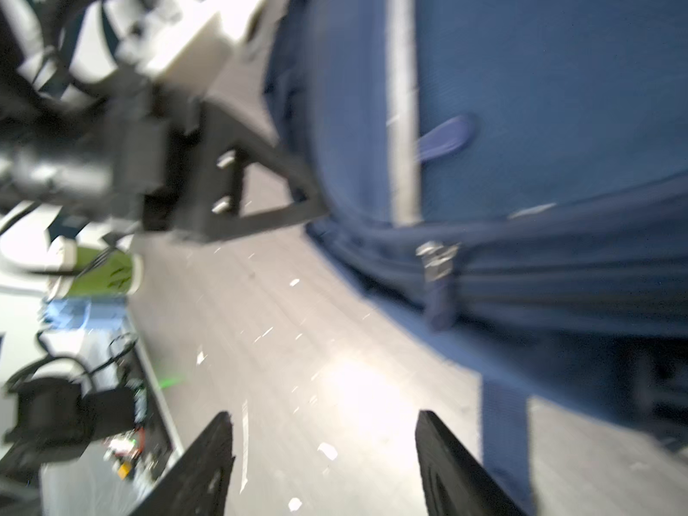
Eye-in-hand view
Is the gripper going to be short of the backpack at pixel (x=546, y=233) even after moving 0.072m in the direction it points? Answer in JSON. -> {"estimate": false}
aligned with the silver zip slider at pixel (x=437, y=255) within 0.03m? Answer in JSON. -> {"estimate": false}
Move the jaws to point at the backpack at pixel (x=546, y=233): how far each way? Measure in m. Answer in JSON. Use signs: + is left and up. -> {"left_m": -0.072, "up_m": 0.051}
